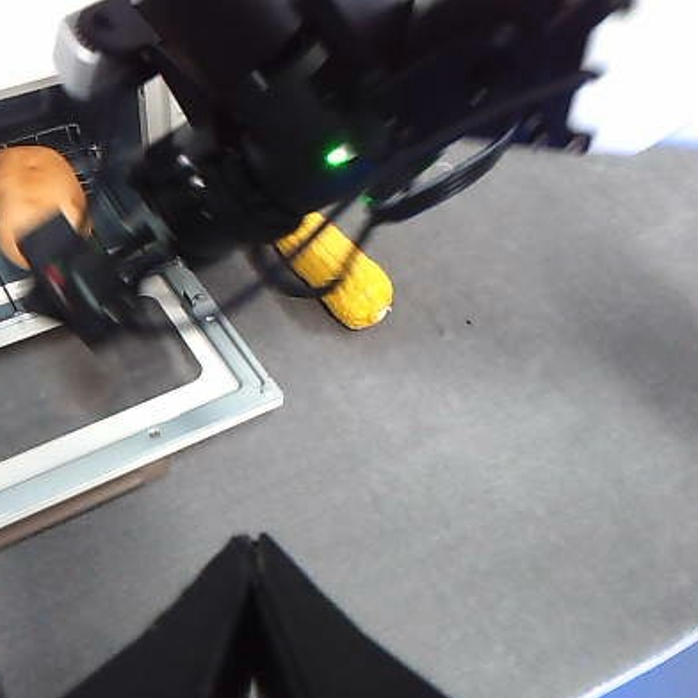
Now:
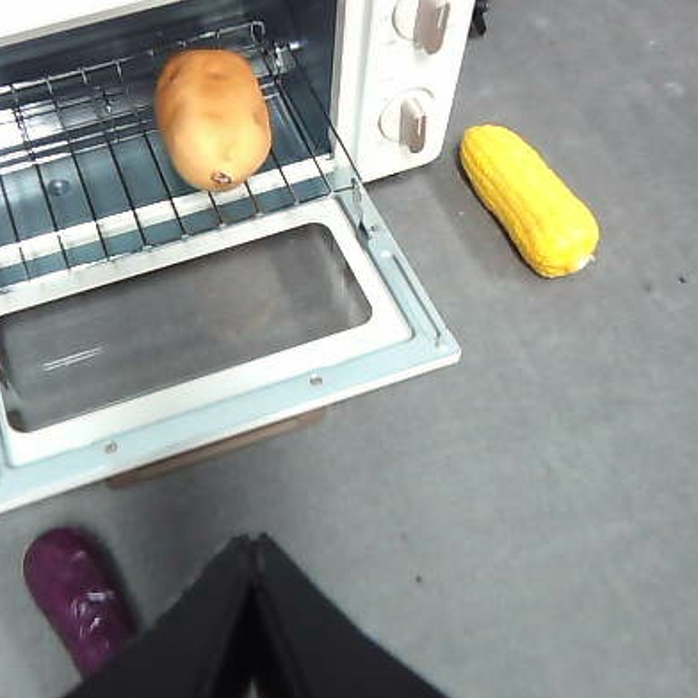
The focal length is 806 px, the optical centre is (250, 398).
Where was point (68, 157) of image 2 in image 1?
out of view
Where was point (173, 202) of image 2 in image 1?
[6, 287]
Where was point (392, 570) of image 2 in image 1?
hidden
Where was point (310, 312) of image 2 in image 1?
[146, 377]
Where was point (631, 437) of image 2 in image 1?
[440, 458]
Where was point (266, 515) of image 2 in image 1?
[121, 569]
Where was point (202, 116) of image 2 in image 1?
[21, 202]
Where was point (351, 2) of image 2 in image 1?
[150, 100]
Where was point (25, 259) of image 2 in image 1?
out of view
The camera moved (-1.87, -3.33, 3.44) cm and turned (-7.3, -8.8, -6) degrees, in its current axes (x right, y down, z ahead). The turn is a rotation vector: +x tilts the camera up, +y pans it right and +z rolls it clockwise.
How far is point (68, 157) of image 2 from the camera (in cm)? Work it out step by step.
Same point in image 1: out of view, so can't triangulate
Estimated depth ≈ 57.2 cm
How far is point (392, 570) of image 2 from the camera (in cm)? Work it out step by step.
Same point in image 1: hidden, so can't triangulate
Estimated depth ≈ 45.3 cm
